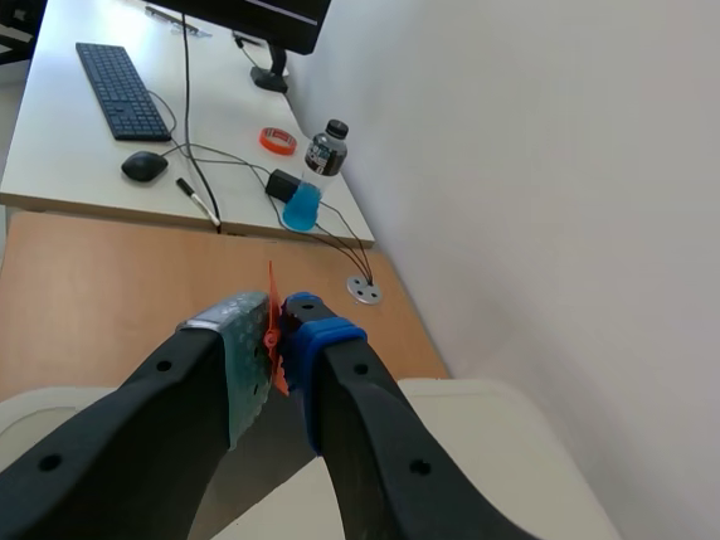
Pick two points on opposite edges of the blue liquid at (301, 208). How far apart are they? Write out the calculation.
Physical span: about 9.2 cm
Opposite edges: (297, 229), (306, 183)
Span in the image = sqrt((306 - 297)^2 + (229 - 183)^2) = 47 px
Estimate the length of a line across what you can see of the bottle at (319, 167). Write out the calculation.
Physical span: about 22.9 cm
Opposite edges: (292, 229), (341, 121)
Span in the image = sqrt((341 - 292)^2 + (229 - 121)^2) = 119 px
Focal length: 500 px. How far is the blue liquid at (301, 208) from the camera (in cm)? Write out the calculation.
Distance = focal length * physical span / span in the image = 500 * 9.2 / 47 = 97.9 cm
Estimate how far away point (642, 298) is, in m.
0.590
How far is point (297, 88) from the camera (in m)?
1.506
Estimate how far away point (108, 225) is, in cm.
80.7
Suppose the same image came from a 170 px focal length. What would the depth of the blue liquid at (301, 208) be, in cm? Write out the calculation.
Distance = focal length * physical span / span in the image = 170 * 9.2 / 47 = 33.3 cm
